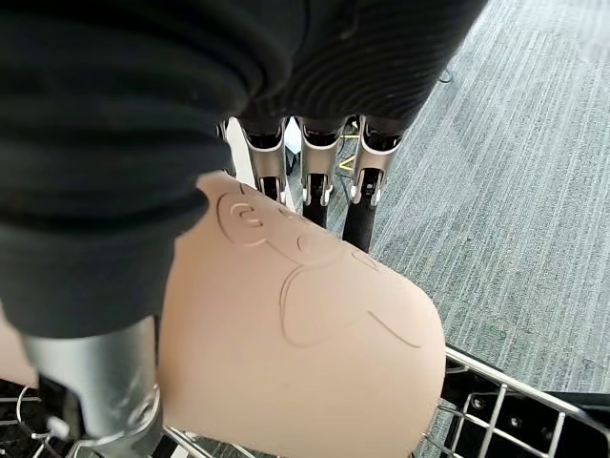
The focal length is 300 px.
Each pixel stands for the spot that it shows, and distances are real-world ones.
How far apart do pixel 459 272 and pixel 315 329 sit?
2.048ft

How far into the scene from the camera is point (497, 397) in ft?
0.50

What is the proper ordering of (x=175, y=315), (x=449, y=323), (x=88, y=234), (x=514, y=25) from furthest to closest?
(x=514, y=25) → (x=449, y=323) → (x=175, y=315) → (x=88, y=234)

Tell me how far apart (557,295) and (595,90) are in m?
0.59

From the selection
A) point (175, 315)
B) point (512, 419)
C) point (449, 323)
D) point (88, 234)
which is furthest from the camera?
point (449, 323)

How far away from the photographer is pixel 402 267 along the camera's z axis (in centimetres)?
64.2

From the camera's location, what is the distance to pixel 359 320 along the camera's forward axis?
0.12m

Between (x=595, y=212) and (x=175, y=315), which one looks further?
(x=595, y=212)

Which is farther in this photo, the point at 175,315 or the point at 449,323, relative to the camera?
the point at 449,323

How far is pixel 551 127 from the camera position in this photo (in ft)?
2.40

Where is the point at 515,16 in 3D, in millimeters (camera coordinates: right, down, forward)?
(667, -671, 869)

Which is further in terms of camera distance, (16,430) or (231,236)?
(16,430)

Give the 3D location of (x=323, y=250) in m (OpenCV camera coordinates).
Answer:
(0.013, 0.003, 0.117)

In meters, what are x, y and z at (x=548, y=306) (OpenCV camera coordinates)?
(0.505, 0.122, 0.581)

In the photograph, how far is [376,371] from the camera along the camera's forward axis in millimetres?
118

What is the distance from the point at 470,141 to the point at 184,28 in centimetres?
86.4

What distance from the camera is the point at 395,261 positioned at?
0.65 metres

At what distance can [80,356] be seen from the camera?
0.203ft

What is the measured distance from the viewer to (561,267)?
605 millimetres

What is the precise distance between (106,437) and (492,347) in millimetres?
671

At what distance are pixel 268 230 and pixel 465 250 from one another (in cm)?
65.8

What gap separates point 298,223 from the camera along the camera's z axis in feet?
0.38

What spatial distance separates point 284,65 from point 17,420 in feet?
0.79
